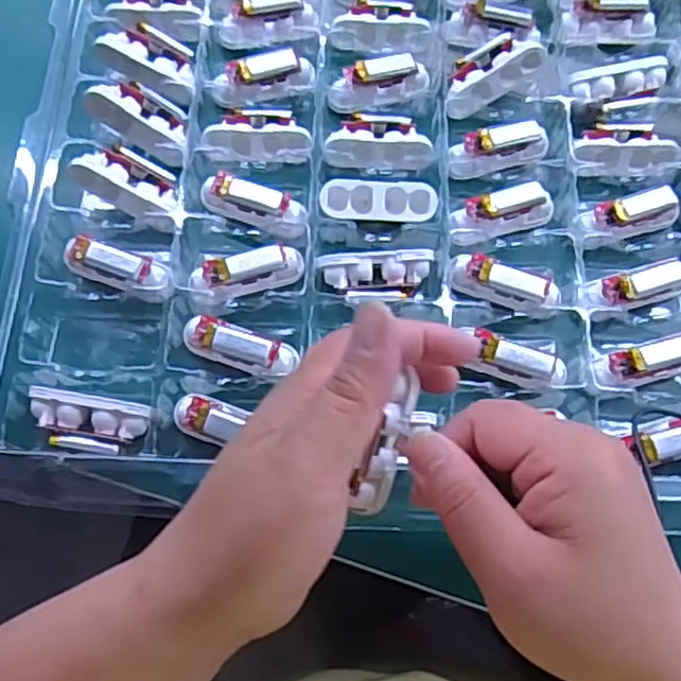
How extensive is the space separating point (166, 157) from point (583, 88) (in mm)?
250

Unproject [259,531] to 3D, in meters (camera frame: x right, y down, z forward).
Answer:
(-0.024, 0.056, 0.202)

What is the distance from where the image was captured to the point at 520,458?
0.240 meters

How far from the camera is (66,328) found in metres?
0.371

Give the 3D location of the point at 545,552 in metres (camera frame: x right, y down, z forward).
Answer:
(0.066, 0.068, 0.221)

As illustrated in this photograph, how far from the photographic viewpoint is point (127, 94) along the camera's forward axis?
0.395 m

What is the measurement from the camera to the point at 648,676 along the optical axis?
222 millimetres

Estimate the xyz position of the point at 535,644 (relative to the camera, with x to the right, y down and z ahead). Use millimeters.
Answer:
(63, 99, 224)

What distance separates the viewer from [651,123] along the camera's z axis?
1.319ft

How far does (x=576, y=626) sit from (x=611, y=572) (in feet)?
0.066

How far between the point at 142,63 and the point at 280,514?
30.6 cm

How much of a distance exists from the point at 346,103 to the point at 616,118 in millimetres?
159

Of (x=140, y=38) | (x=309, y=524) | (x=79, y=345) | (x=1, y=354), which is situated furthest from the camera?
(x=140, y=38)

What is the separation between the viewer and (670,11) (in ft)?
1.378

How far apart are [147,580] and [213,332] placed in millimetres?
154

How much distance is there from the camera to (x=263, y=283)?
37.7 cm

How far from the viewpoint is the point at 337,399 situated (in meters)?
0.214

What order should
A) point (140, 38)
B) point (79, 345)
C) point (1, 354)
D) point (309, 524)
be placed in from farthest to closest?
1. point (140, 38)
2. point (79, 345)
3. point (1, 354)
4. point (309, 524)

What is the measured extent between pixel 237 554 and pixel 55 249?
0.241 meters

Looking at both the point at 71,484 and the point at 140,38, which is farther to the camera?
the point at 140,38

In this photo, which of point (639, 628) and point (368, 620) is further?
point (368, 620)

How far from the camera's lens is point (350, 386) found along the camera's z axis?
8.41 inches

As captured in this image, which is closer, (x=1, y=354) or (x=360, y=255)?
(x=1, y=354)
